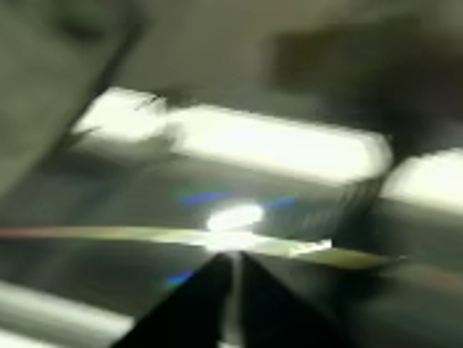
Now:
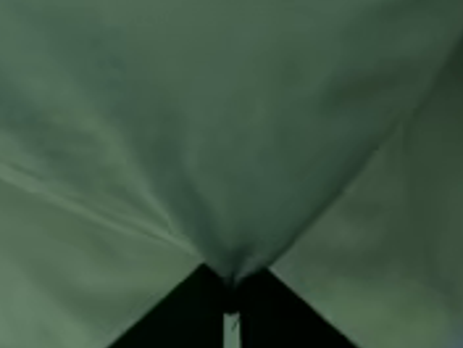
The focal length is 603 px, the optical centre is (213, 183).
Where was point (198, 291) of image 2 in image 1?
on the gripper
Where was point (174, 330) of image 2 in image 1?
on the gripper
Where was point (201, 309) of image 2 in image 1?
on the gripper
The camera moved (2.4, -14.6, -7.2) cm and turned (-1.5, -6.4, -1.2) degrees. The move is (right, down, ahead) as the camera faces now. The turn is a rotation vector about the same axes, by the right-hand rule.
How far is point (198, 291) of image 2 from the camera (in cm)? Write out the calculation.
In image 1: it moves with the camera, so can't triangulate
Estimated depth ≈ 13.7 cm
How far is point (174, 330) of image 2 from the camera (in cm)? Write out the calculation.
In image 1: it moves with the camera, so can't triangulate
Estimated depth ≈ 11.7 cm
